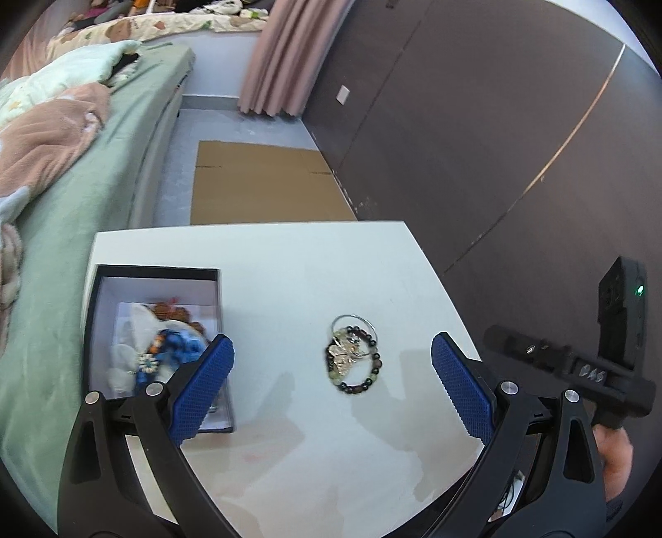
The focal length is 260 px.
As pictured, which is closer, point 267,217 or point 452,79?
point 452,79

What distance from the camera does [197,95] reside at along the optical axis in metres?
1.185

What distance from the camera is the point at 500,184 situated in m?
0.556

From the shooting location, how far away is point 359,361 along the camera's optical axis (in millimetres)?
244

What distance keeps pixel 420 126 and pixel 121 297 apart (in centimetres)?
93.8

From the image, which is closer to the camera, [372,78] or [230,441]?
[230,441]

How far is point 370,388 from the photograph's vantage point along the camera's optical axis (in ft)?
0.755

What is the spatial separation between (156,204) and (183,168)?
0.820 feet

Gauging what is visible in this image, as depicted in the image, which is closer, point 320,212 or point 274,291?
point 274,291

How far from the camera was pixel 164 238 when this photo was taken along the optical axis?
0.233m

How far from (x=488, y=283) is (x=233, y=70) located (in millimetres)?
1723

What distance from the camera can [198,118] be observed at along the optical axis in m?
1.193

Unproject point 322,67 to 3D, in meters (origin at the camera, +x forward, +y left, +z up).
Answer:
(1.296, 0.059, 1.301)

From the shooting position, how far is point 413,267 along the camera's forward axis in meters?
0.358

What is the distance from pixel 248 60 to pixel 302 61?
33.8 cm

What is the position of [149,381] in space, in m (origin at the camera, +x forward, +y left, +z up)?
(0.133, 0.130, -0.082)

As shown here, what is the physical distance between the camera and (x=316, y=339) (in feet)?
0.794

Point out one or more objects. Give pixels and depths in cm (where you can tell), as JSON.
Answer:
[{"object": "dark wall", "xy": [476, 124], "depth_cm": 58.1}, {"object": "black box", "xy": [153, 273], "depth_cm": 16.0}, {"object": "white table", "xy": [290, 269], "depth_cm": 27.9}, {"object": "thin silver hoop", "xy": [352, 321]}, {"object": "dark beaded bracelet", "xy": [364, 379]}]
